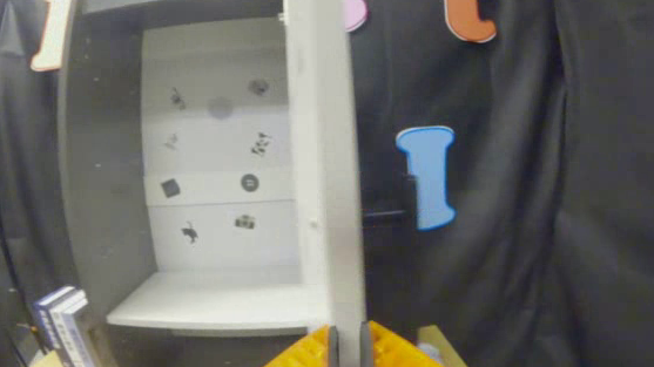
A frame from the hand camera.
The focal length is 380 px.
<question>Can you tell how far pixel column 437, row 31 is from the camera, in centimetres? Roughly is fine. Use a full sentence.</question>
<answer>The distance between the lens and pixel column 437, row 31 is 95 centimetres.</answer>
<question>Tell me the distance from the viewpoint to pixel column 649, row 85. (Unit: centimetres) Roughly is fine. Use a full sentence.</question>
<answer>The distance between the lens and pixel column 649, row 85 is 66 centimetres.</answer>
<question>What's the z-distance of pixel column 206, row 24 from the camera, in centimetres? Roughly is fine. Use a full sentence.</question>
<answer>The estimated depth of pixel column 206, row 24 from the camera is 75 centimetres.</answer>
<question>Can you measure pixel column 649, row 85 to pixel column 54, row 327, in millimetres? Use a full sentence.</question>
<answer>The distance of pixel column 649, row 85 from pixel column 54, row 327 is about 1540 millimetres.</answer>
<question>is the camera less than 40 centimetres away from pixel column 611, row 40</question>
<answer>Nope</answer>
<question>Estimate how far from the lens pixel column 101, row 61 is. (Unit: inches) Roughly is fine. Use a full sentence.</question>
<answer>Looking through the camera, pixel column 101, row 61 is about 22 inches away.</answer>
